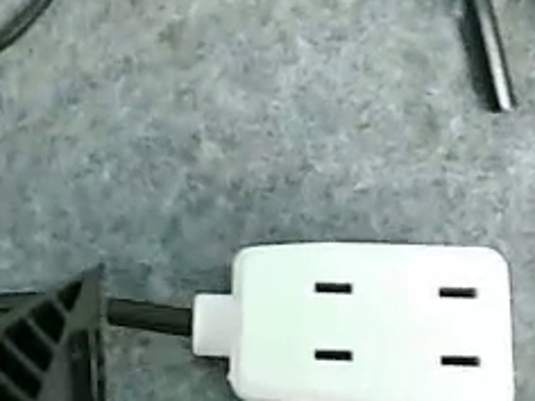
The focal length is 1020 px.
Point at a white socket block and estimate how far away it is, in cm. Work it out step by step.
Position in the image: (370, 327)
Opposite edges: (193, 323), (510, 334)
Size in the image = √((510 - 193)² + (334 - 323)²) = 317 px
Real size ≈ 5.7 cm
Depth = focal length · real size / size in the image = 1020 · 5.7 / 317 = 18.3 cm
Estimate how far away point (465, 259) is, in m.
0.18
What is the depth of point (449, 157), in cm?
20.2
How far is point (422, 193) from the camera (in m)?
0.20
